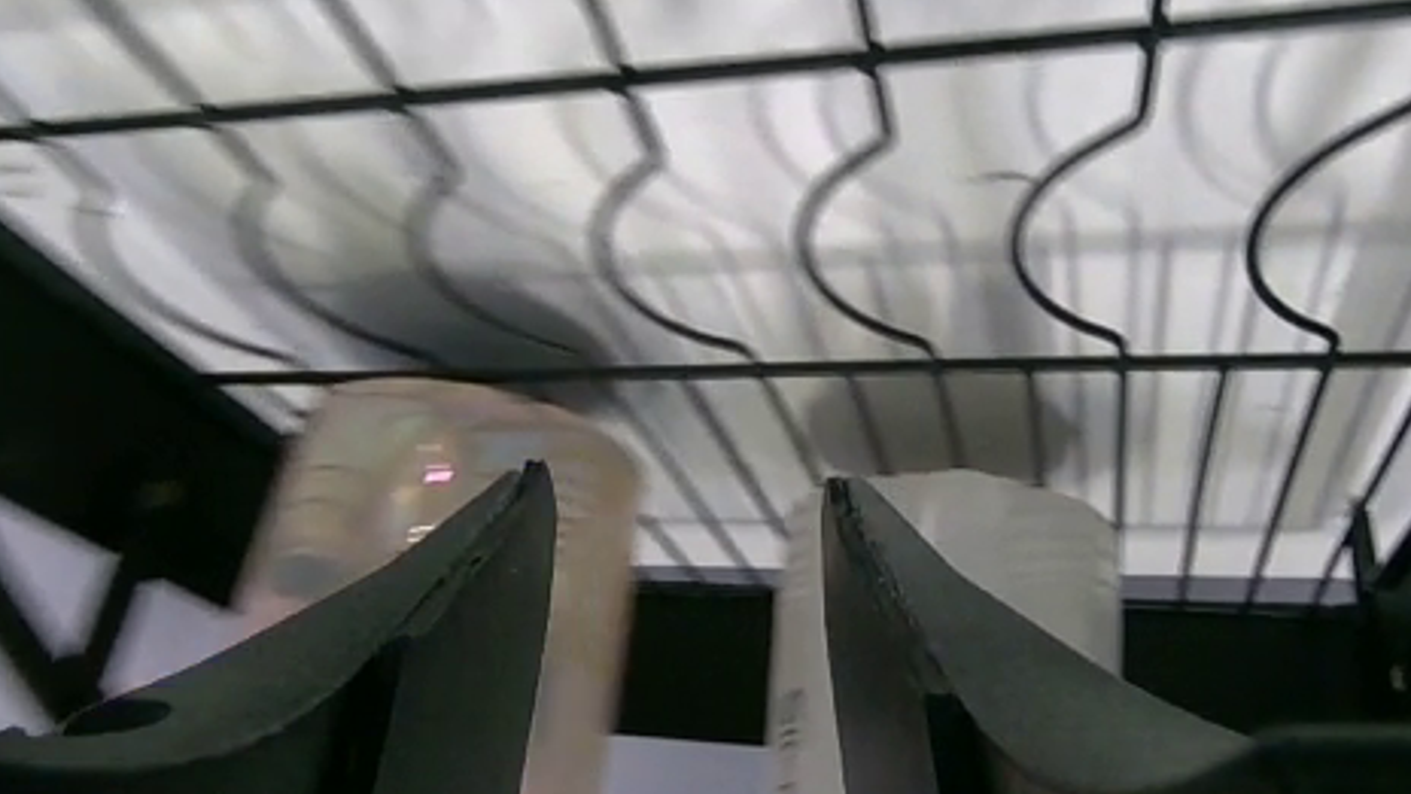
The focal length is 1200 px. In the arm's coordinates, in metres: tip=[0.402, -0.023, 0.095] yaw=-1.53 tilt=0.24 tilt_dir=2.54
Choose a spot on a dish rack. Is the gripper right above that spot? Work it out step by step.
Dish rack: pixel (1260, 384)
Spot straight below the gripper: (776, 13)
Offset right in the image: about 0.114 m
Offset up in the image: about -0.101 m
Image right, in the arm's axes = (cos(yaw), sin(yaw)) = (cos(-1.53), sin(-1.53)) = (0.041, -0.999)
Image up, in the arm's axes = (-sin(yaw), cos(yaw)) = (0.999, 0.041)
Move = offset right * image right + offset up * image up = 0.114 * (0.041, -0.999) + (-0.101) * (0.999, 0.041) = (-0.096, -0.118) m
Target = tip + move = (0.402, -0.023) + (-0.096, -0.118) = (0.306, -0.141) m
Distance to move = sqrt((-0.096)^2 + (-0.118)^2) = 0.152 m
Lined up (within 0.02 m)? 0.152 >= 0.02, so no
